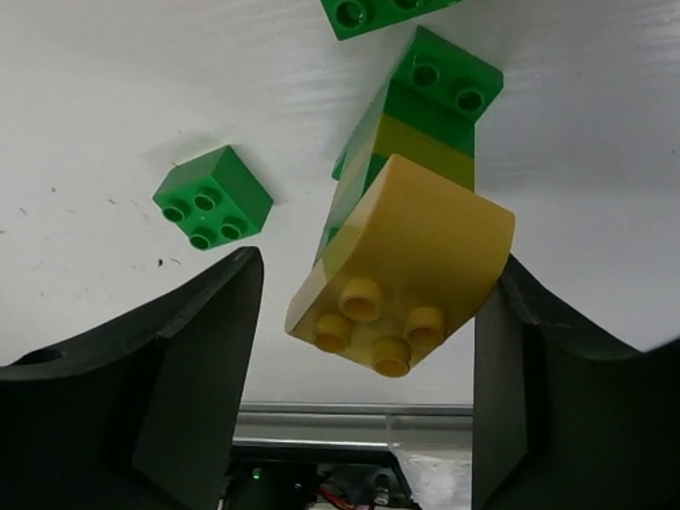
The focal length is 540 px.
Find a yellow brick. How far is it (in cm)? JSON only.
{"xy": [410, 268], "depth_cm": 11.6}
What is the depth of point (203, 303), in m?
0.105
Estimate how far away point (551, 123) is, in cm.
17.8
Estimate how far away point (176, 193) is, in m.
0.201
